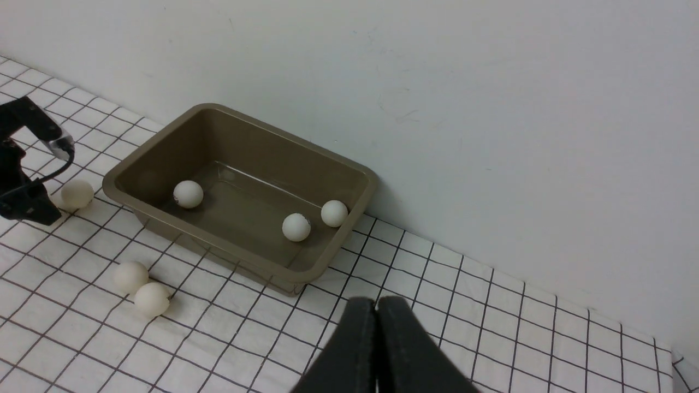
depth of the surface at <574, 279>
70.1 centimetres

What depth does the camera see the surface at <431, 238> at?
76.7 centimetres

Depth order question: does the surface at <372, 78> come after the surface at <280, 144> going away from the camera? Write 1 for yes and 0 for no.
0

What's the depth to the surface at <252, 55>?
68.8 centimetres

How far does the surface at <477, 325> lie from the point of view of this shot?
67.6 centimetres

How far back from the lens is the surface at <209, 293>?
64.6 centimetres

